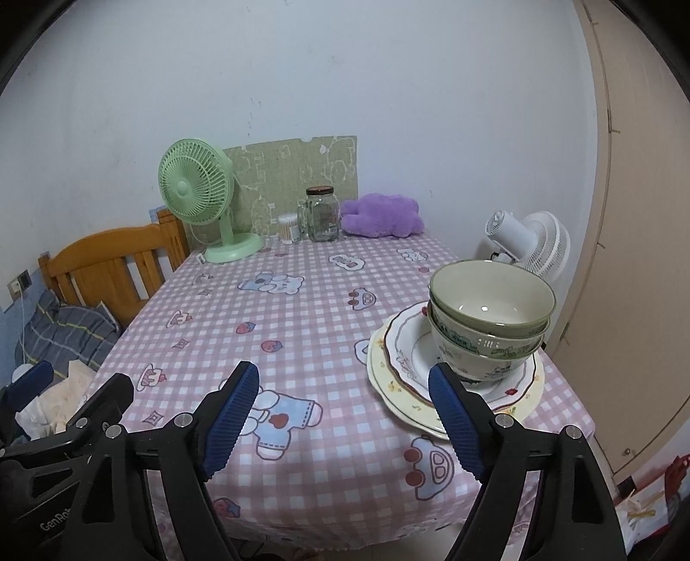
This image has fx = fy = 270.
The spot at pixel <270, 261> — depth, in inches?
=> 23.8 inches.
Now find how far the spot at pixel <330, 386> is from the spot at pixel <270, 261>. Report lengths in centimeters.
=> Looks like 39.1 centimeters.
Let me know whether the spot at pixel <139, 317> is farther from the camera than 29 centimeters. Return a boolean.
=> true
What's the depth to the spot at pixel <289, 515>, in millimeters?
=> The camera is 166 millimeters from the spot at pixel <289, 515>.
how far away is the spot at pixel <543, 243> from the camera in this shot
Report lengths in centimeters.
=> That's 59.9 centimeters.
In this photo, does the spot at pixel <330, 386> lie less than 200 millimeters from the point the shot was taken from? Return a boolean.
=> false
